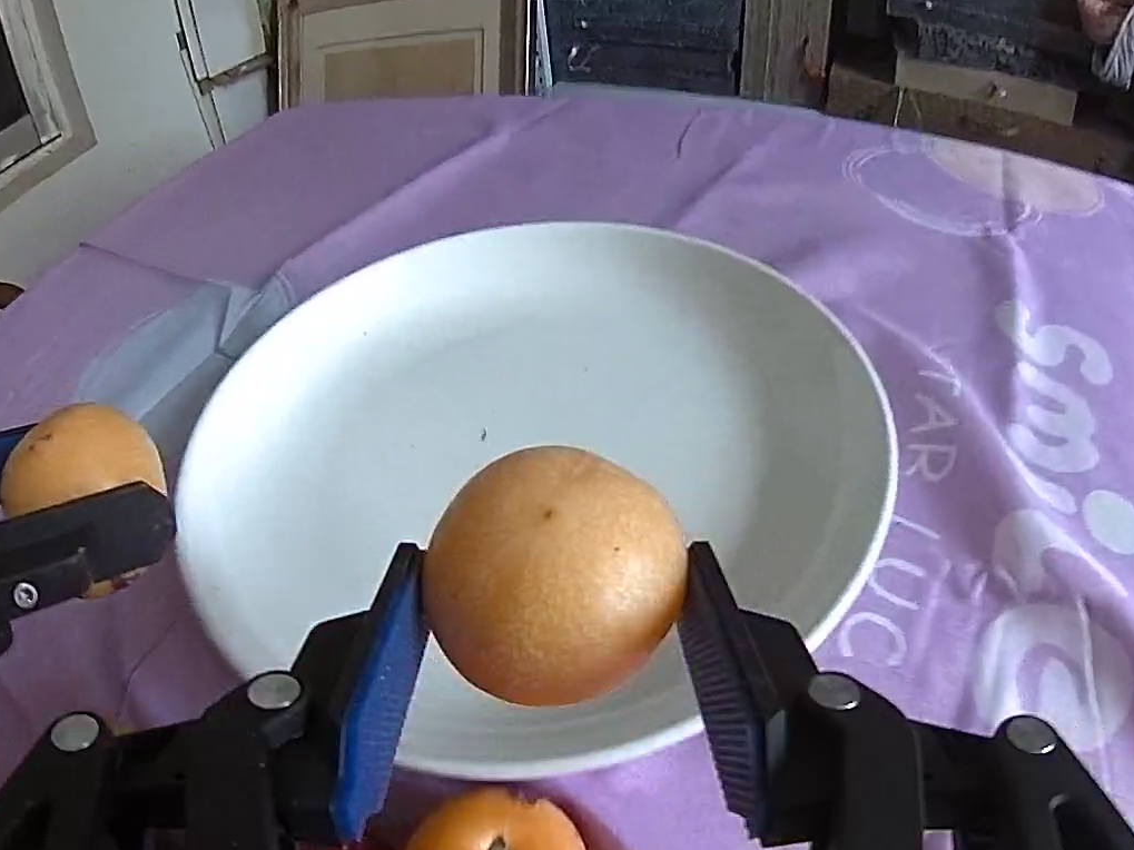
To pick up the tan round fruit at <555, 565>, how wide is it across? 4.1 centimetres
